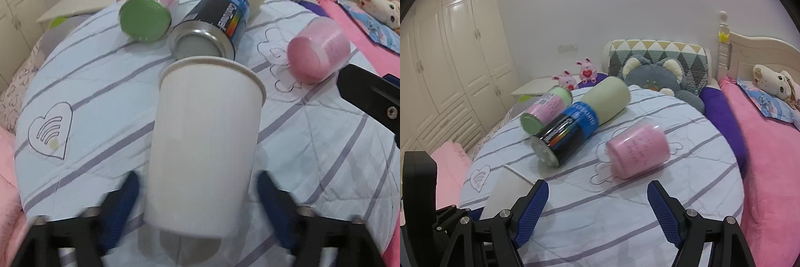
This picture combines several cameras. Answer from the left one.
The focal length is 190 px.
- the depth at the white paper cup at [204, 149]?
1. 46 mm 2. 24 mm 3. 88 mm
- 3
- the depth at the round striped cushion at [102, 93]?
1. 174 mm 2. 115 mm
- 1
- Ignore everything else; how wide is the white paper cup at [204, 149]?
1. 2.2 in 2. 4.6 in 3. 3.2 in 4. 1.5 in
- 1
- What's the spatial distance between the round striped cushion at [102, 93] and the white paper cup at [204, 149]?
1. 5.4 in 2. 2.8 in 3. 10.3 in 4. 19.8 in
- 1
